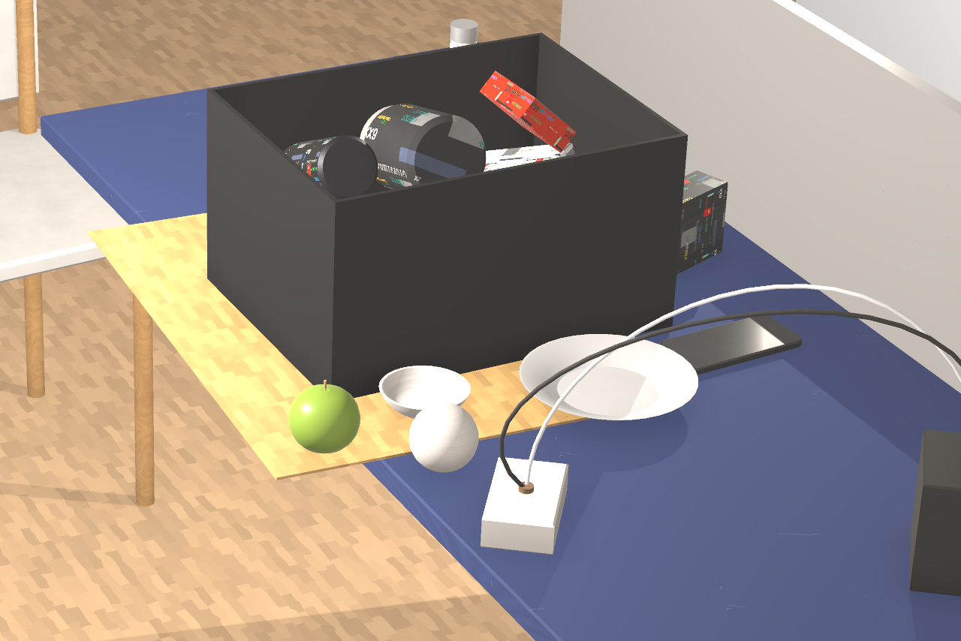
Input: Using depth, how far is the bowl located at column 423, row 388 from the ball located at column 444, row 437?
Output: About 17 centimeters
Input: how far away is the ball located at column 444, row 437 from the camera in this shot
Output: About 277 centimeters
Input: I need the actual distance from the jar located at column 422, row 145 to the point at column 959, row 511, not the on-screen one.
Output: About 67 centimeters
Input: How far off is the jar located at column 422, row 145 from whoever took this picture?
Output: About 293 centimeters
Input: Say how far the plate located at column 613, row 381 is from the point at column 429, row 139.
Output: About 31 centimeters
Input: Estimate how far from the lens the bowl located at column 423, row 388 is.
Output: About 294 centimeters
Input: How far is it from the point at column 555, row 234 over to the point at column 790, row 173?
Output: About 56 centimeters
Input: What's the range from the camera to the point at column 411, row 325?
Output: About 293 centimeters
